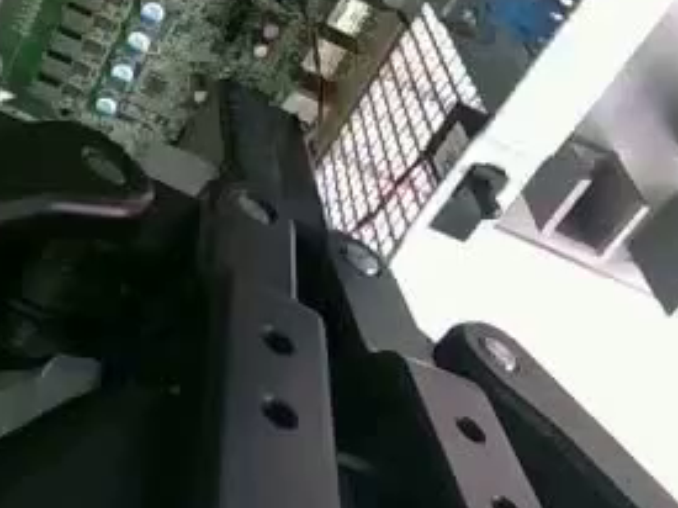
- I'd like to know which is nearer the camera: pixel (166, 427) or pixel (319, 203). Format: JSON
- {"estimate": "pixel (166, 427)"}
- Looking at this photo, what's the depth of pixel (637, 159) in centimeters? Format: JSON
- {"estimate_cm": 41.4}
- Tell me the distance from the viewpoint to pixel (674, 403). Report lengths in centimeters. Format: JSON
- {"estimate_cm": 50.7}
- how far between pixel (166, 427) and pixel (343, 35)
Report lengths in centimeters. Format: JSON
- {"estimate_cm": 26.9}
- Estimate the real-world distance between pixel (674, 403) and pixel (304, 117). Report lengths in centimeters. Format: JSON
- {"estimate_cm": 26.6}
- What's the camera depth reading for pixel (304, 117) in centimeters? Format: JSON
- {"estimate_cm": 34.1}
